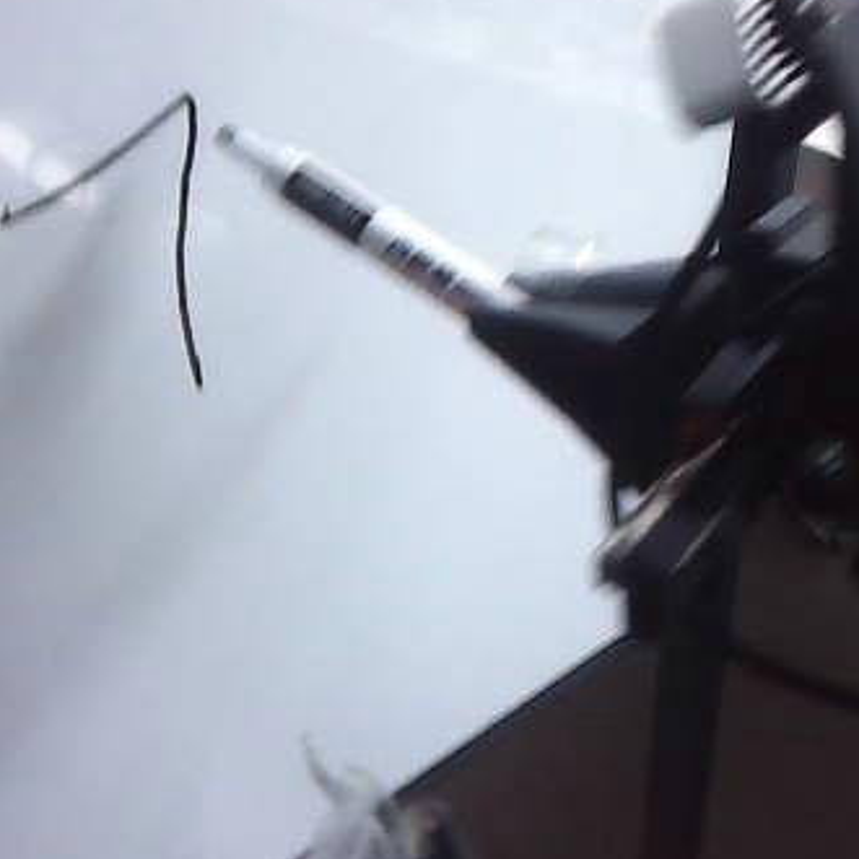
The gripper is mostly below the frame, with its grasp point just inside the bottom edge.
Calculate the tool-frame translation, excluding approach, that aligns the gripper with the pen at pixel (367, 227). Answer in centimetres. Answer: Left: 3.3 centimetres; down: 3.9 centimetres.
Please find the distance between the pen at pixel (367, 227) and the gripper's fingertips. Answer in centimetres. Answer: Around 24.1 centimetres.
